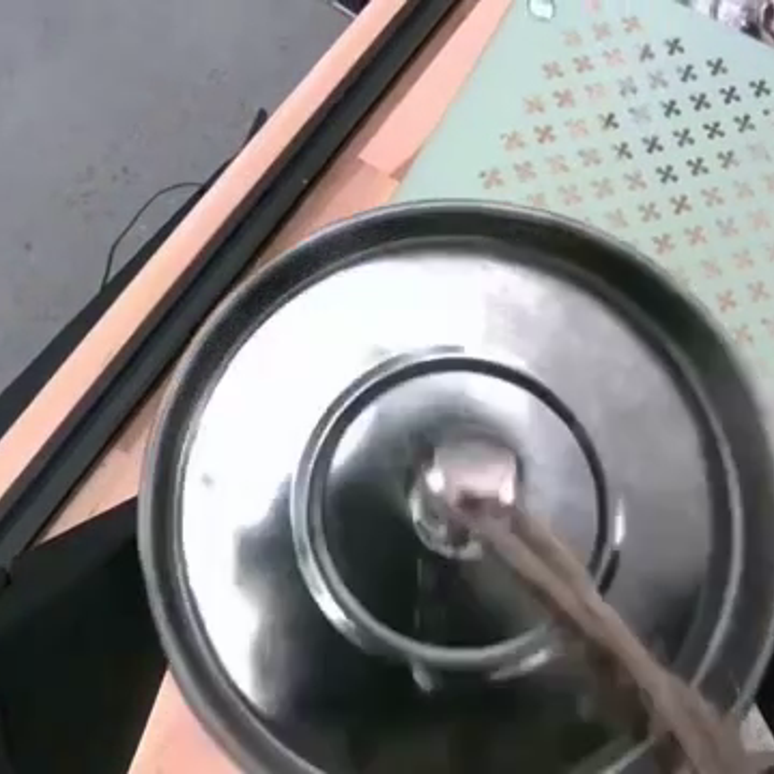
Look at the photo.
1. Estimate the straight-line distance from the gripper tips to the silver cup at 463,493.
~2.4 cm.
